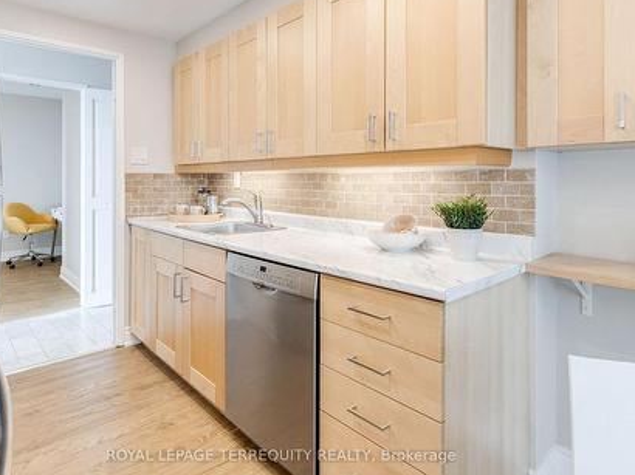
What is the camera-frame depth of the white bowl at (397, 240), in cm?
176.5
